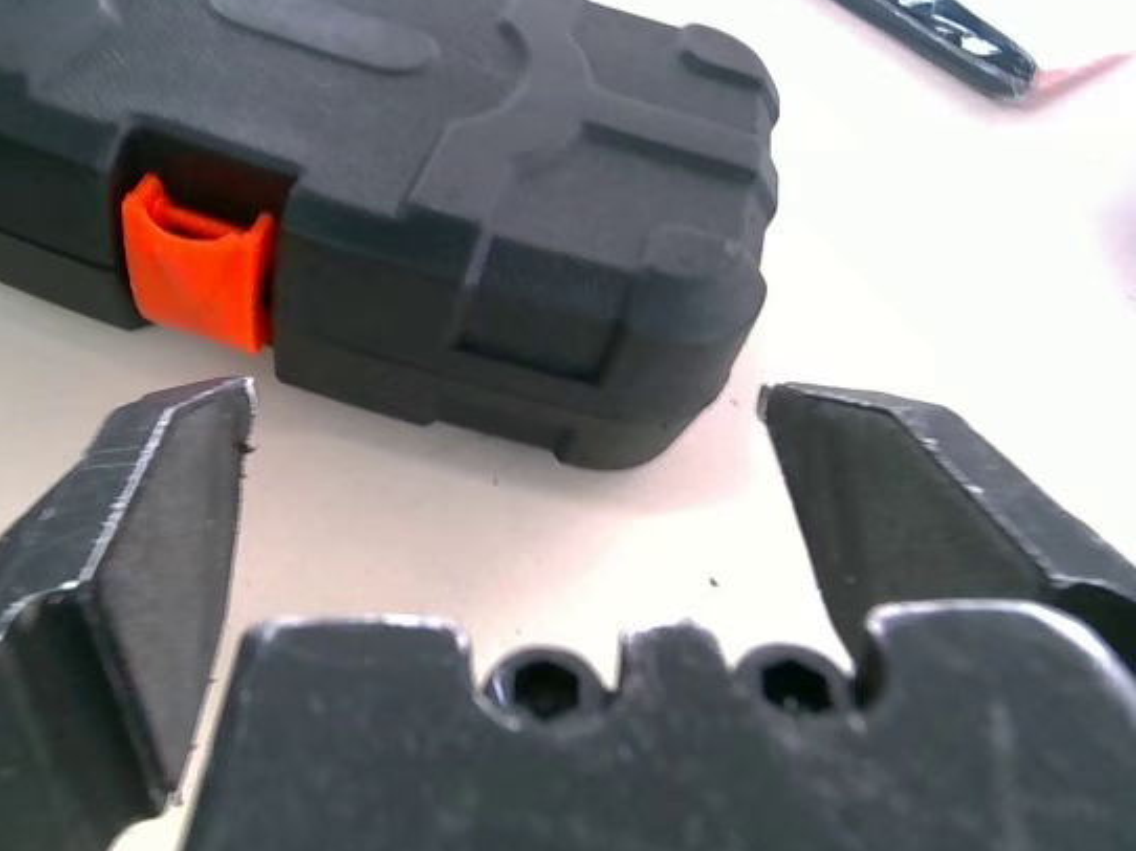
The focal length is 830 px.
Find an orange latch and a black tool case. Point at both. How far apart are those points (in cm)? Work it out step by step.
Orange latch: at (198, 269), depth ≈ 16.8 cm
Black tool case: at (514, 177), depth ≈ 17.6 cm
Gap in the image plane ≈ 6.8 cm
Depth gap = 17.6 − 16.8 = 0.8 cm
Total distance = √(gap in the image plane² + depth gap²) = √(6.8² + 0.8²) = 6.8 cm
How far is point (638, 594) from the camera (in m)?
0.188
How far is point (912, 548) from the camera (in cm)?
7.4
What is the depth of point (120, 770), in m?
0.067
